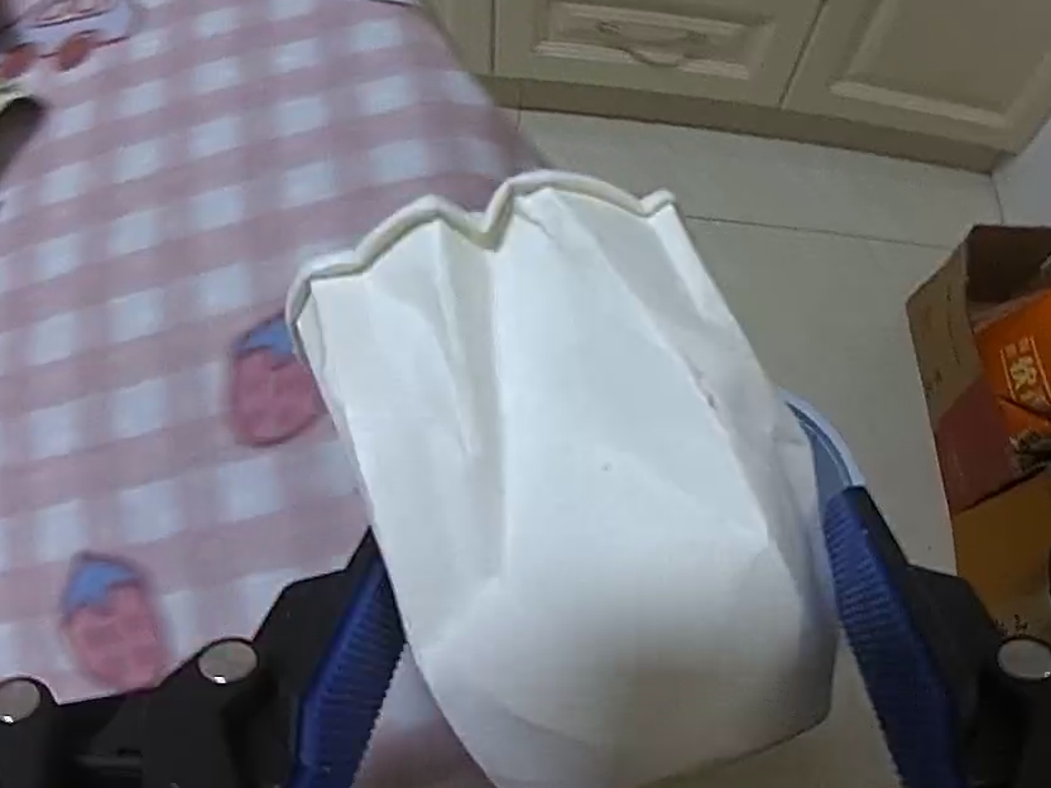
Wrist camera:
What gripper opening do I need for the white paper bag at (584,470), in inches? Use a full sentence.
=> Width-wise, the white paper bag at (584,470) comes in at 2.3in.
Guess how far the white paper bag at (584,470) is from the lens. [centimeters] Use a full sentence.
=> In camera coordinates, the white paper bag at (584,470) has a depth of 10.0cm.
